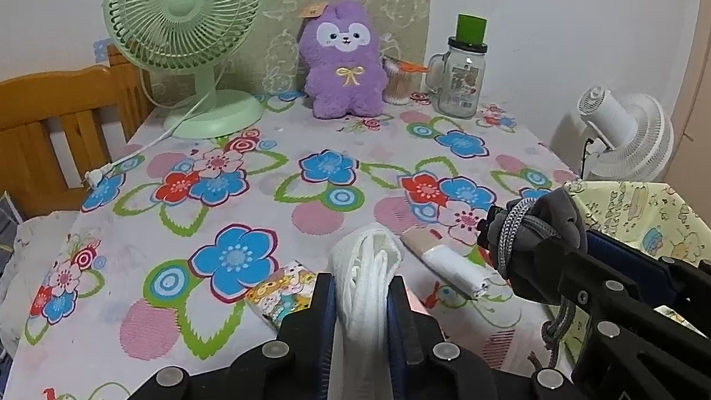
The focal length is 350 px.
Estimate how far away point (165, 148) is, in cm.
45.0
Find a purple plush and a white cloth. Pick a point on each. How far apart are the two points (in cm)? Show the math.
Purple plush: at (347, 80), depth: about 52.9 cm
White cloth: at (366, 259), depth: about 10.7 cm
Gap in the image plane: about 20.3 cm
Depth gap = 52.9 - 10.7 = 42.2 cm
Straight-line distance = sqrt(gap in the image plane^2 + depth gap^2) = sqrt(20.3^2 + 42.2^2) = 46.8 cm
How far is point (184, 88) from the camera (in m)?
0.602
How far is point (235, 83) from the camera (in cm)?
62.3
